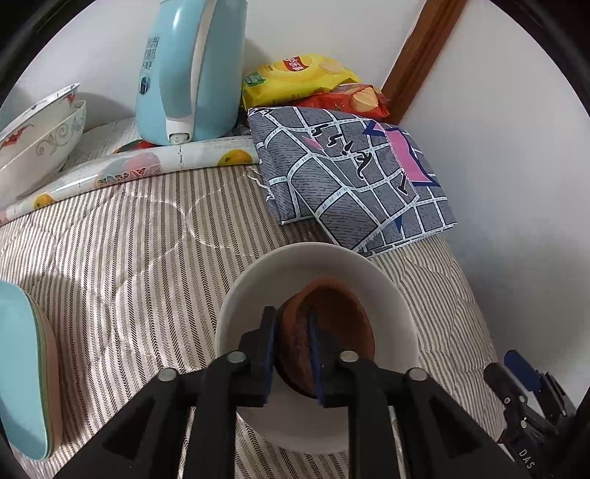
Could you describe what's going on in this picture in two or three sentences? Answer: A black gripper reaches over a table covered with striped fabric, with its fingers at a small brown bowl that sits inside a white one. Behind it are a light blue jug, a rolled mat printed with fruit, snack packets and a folded patterned cloth. More dishes are stacked along the left side.
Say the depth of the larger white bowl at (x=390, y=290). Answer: approx. 0.139 m
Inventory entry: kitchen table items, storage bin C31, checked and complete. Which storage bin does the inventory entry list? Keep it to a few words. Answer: Bin C31
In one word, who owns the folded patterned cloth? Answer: Unknown
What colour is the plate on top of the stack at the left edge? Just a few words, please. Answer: Light blue
